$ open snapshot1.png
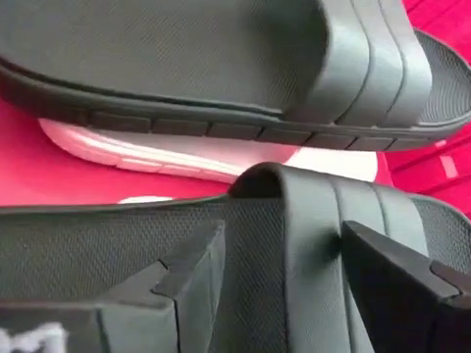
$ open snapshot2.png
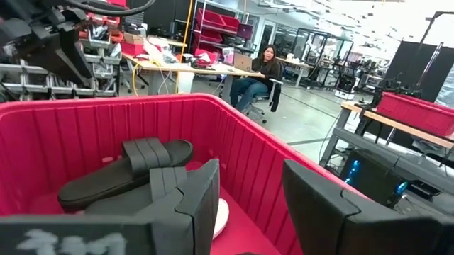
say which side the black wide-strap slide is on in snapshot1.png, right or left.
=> Right
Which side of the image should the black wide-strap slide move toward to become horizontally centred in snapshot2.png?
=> Right
